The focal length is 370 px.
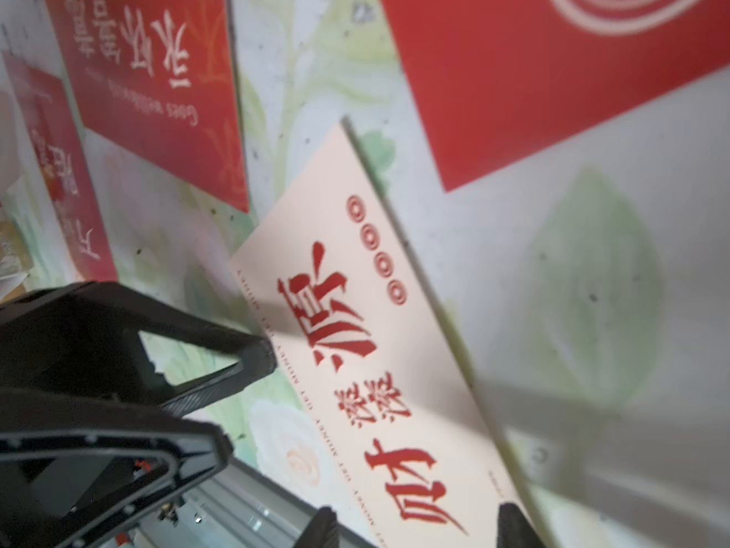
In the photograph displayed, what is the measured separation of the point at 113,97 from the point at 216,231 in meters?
0.080

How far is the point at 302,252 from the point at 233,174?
1.56 inches

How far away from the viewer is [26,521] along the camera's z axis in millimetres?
120

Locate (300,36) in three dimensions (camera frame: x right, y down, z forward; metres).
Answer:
(-0.016, -0.058, 0.108)

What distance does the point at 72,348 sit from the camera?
6.69 inches

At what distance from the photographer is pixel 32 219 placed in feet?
1.300

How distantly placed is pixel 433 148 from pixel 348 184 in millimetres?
30

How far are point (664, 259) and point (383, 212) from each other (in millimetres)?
67

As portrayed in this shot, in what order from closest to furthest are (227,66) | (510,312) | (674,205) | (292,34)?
1. (674,205)
2. (510,312)
3. (292,34)
4. (227,66)

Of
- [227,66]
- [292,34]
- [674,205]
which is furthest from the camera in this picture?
[227,66]

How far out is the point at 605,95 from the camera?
0.063 meters

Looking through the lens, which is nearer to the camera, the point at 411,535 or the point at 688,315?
the point at 688,315

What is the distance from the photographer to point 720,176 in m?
0.055

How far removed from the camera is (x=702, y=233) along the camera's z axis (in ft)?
0.190

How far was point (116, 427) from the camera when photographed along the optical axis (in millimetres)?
112

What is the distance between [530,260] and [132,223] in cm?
22.8

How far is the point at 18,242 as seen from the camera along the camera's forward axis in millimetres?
452

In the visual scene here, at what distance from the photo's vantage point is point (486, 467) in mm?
107

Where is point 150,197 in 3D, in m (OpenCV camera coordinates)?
(-0.104, -0.034, 0.206)

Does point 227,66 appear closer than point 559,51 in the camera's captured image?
No

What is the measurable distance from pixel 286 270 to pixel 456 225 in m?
0.077

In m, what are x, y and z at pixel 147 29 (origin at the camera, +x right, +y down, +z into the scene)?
(-0.078, -0.083, 0.157)

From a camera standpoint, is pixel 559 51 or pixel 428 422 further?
pixel 428 422
